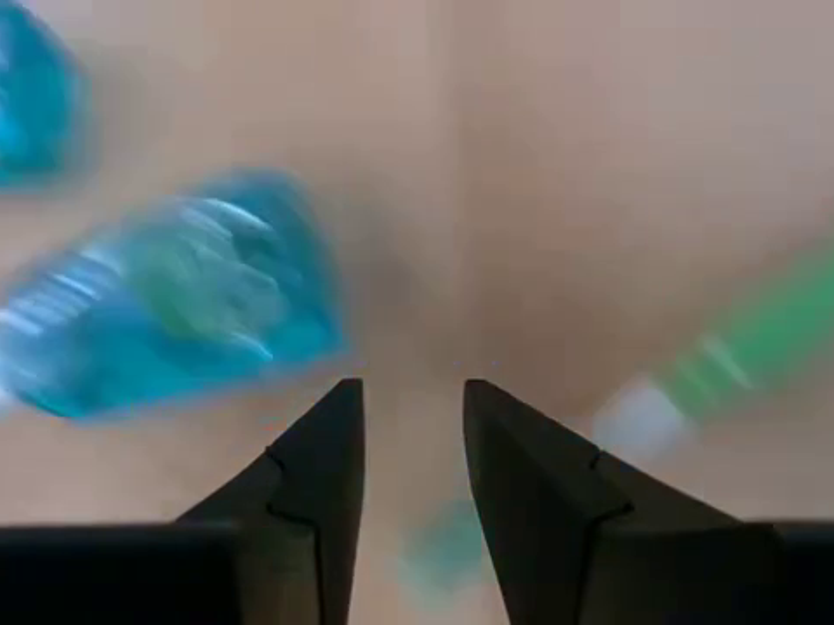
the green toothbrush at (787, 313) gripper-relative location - Right: 65 millimeters; up: 19 millimeters; back: 2 millimeters
